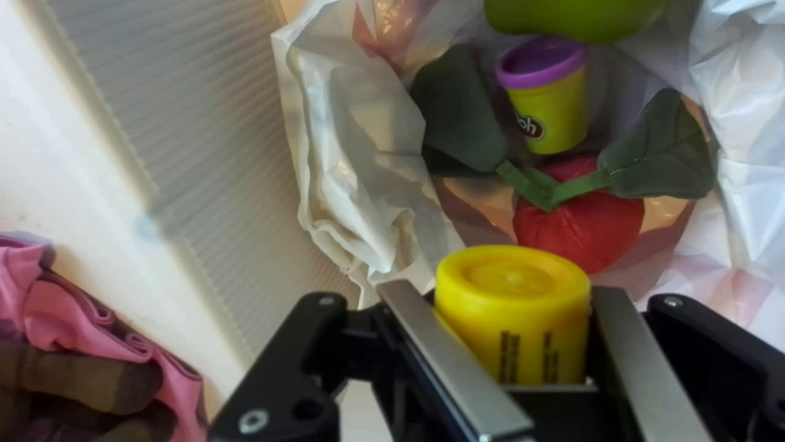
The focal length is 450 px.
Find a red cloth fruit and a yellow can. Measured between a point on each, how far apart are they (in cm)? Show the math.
Red cloth fruit: pixel (583, 228), depth ~ 26.6 cm
Yellow can: pixel (512, 312), depth ~ 10.1 cm
Gap across the image ~ 8.7 cm
Depth gap = 26.6 - 10.1 = 16.5 cm
Total distance = sqrt(gap across the image**2 + depth gap**2) = sqrt(8.7**2 + 16.5**2) = 18.7 cm
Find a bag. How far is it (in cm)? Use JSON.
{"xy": [343, 141], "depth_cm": 22.9}
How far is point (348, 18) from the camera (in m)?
0.263
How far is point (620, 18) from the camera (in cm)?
20.9
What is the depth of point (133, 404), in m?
0.270
